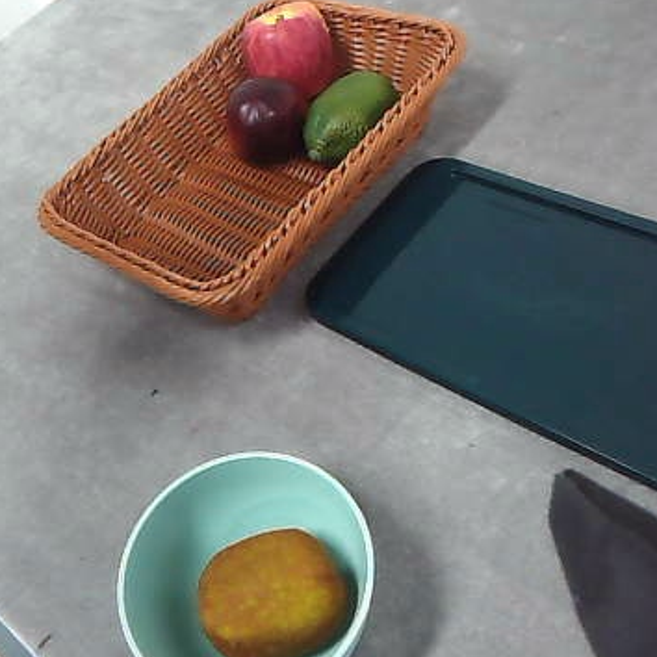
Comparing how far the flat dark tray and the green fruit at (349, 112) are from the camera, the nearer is the flat dark tray.
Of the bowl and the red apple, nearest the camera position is the bowl.
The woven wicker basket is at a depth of 634 millimeters.
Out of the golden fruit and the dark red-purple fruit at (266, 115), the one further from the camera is the dark red-purple fruit.
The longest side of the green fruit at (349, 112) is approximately 74 millimeters.
